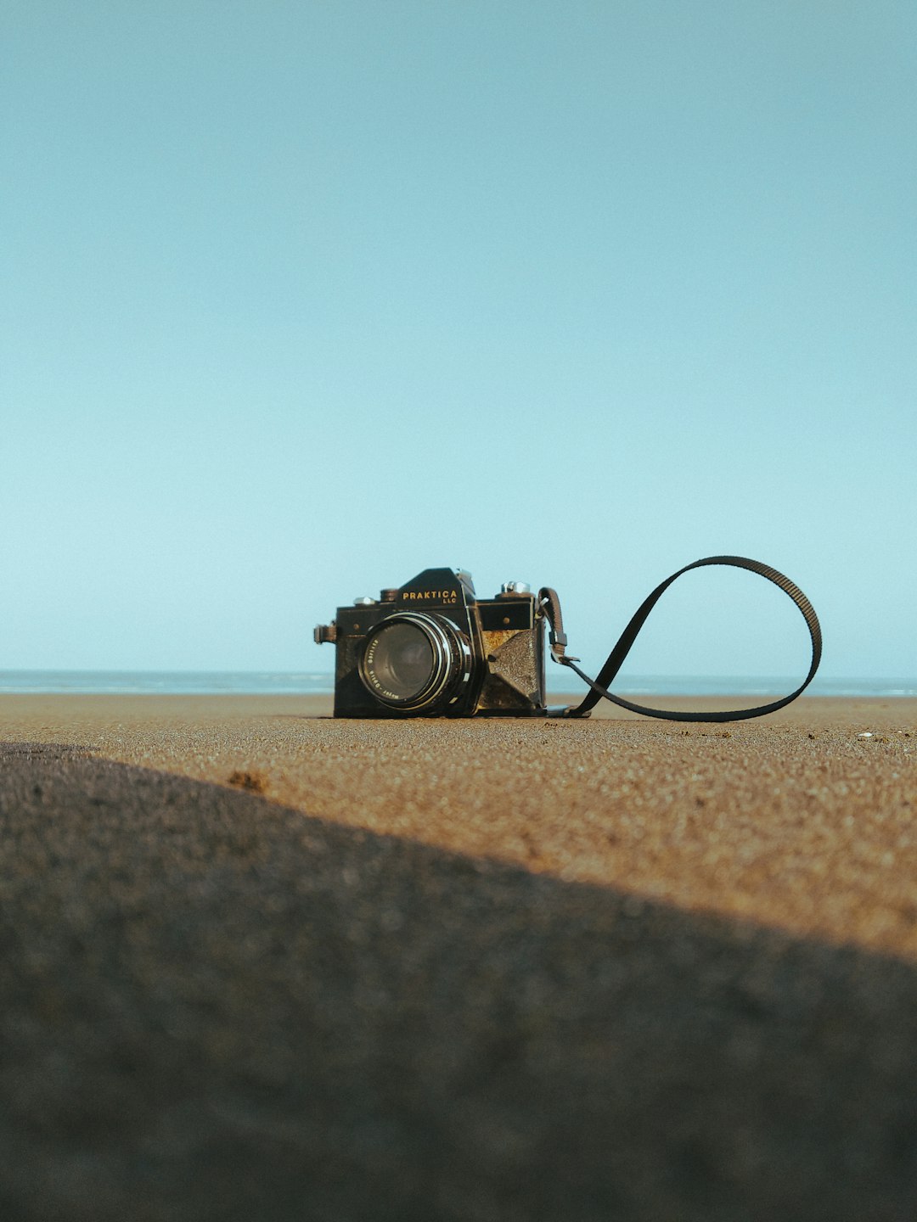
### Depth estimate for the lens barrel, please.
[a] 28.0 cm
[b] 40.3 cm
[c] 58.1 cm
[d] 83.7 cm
[d]

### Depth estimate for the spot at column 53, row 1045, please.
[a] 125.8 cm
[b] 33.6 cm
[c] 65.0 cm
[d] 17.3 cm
[b]

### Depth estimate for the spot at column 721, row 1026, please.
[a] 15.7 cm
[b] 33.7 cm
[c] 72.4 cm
[b]

